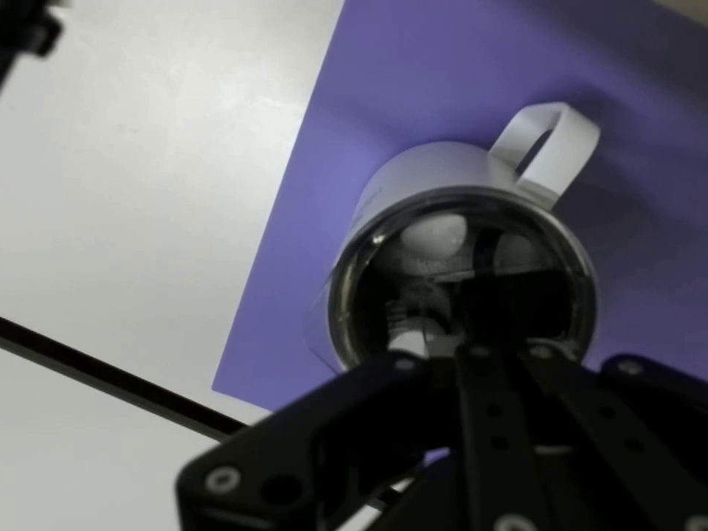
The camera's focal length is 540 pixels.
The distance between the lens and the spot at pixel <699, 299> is 256 millimeters.
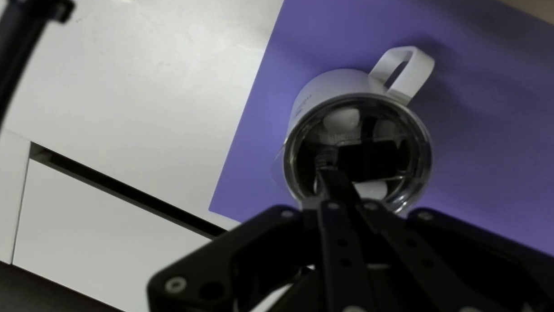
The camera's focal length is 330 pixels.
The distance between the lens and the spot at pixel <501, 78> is 256 millimeters.
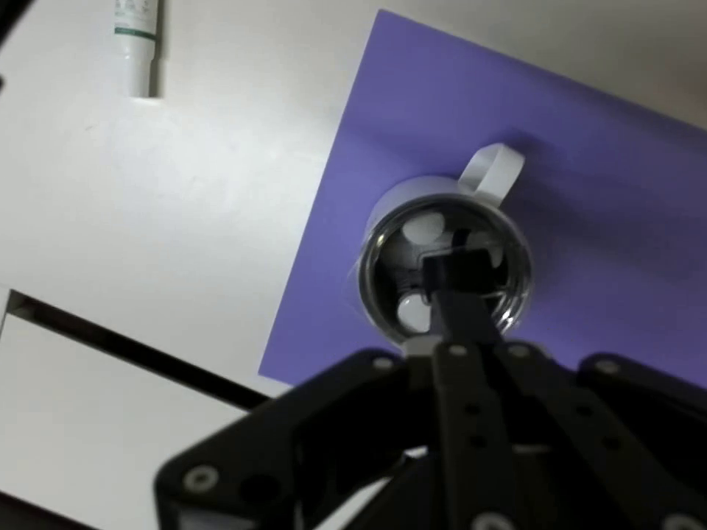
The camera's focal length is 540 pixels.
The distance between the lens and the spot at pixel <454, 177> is 342 millimeters.
